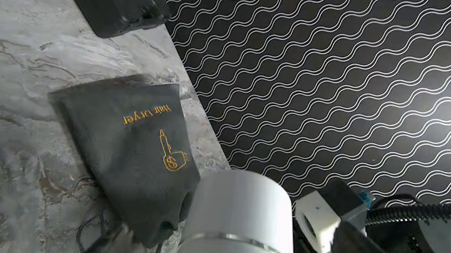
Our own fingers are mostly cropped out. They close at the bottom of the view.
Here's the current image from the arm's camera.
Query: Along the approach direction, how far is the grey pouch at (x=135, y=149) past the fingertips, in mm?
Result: Around 205 millimeters to go.
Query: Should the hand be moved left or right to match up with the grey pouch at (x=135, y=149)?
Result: The grey pouch at (x=135, y=149)? left.
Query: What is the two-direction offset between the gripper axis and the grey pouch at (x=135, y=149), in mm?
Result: The gripper should go 134 millimeters to the left and 120 millimeters down.
